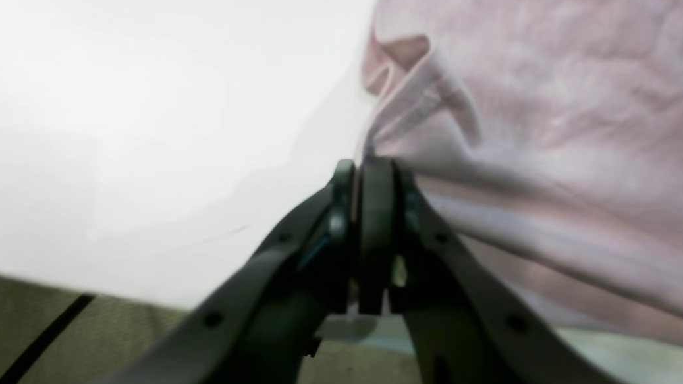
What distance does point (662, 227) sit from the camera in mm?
162

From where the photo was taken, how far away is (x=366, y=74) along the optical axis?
0.157 m

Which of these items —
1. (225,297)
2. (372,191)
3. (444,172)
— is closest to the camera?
(225,297)

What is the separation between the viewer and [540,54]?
6.10 inches

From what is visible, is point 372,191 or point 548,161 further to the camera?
point 548,161

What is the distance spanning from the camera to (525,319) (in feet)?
0.200

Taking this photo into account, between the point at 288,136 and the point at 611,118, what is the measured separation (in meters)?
0.146

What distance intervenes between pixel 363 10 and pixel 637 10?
12.6 cm

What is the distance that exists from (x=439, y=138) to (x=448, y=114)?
12 mm

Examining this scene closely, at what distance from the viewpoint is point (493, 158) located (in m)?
0.147

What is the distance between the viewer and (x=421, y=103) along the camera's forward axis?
143mm

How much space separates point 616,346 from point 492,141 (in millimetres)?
129

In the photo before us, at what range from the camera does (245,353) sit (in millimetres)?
62

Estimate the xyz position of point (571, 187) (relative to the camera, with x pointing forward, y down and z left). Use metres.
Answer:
(0.151, -0.002, -0.103)

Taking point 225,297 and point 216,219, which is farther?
point 216,219

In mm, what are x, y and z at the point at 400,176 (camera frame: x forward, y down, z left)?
(101, -4, -17)

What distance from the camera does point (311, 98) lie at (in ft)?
0.523
